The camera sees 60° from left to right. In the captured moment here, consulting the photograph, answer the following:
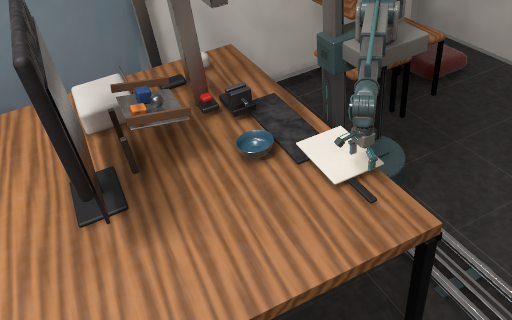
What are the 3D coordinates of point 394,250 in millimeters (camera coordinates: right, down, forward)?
(417, 273, 1343)

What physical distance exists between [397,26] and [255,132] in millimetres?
774

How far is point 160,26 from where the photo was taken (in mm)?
3012

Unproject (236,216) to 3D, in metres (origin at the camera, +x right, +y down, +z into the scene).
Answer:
(-0.066, 0.192, 1.511)

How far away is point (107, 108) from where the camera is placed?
1979mm

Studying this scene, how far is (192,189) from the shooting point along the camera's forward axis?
1.647 meters

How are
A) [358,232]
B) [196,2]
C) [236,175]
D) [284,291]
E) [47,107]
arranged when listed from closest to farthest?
[47,107] → [284,291] → [358,232] → [236,175] → [196,2]

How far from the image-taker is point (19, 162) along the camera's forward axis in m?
1.922

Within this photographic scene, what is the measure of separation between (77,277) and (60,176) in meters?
0.569

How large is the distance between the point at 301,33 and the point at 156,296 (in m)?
2.710

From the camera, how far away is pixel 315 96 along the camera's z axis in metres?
3.497

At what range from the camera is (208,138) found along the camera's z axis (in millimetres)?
1894

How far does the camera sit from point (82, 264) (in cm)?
142.5

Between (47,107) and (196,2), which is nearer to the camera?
(47,107)

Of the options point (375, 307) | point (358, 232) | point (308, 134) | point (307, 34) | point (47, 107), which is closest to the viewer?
point (47, 107)

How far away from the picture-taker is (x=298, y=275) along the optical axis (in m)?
1.293

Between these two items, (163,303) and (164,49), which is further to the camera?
(164,49)

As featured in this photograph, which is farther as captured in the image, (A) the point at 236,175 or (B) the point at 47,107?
(A) the point at 236,175

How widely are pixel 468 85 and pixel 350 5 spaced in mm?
1437

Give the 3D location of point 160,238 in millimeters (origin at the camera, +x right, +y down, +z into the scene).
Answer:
(-316, 259, 1473)

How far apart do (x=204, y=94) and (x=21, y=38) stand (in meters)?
0.978

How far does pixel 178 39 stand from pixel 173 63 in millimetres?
606

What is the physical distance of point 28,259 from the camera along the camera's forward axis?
1469 mm
